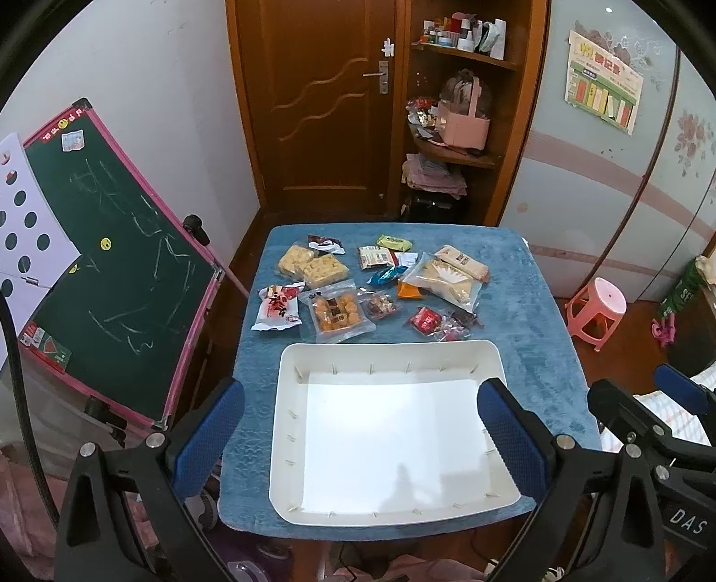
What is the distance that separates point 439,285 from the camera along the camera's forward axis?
520 mm

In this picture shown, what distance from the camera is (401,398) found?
0.420 m

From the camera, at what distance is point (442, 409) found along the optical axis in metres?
0.406

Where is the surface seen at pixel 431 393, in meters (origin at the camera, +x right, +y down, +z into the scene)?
(0.119, 0.164, 0.423)

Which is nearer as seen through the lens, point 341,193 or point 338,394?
point 338,394

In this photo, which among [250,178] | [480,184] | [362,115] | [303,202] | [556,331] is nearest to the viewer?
[556,331]

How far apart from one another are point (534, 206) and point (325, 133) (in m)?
1.163

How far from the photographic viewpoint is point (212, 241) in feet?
4.127

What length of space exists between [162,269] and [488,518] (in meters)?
0.856

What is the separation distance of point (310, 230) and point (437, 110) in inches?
36.21

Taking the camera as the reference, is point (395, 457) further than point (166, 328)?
No

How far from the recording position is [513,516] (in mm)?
277

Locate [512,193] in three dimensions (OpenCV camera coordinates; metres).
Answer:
(0.606, -0.389, 0.947)

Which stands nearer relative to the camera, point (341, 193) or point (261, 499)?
point (261, 499)

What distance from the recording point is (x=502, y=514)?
282 mm

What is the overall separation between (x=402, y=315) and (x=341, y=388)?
0.595 feet

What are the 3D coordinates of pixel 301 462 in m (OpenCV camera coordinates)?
(-0.084, 0.250, 0.353)

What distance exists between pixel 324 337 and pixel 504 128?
93.6 cm

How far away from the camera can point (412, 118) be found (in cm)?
116.5

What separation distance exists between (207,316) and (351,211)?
3.697 feet

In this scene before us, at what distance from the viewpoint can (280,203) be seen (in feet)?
5.953

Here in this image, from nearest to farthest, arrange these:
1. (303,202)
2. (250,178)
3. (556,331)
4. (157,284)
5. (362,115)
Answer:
(556,331) → (157,284) → (362,115) → (250,178) → (303,202)

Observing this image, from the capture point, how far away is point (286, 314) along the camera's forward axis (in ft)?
1.555
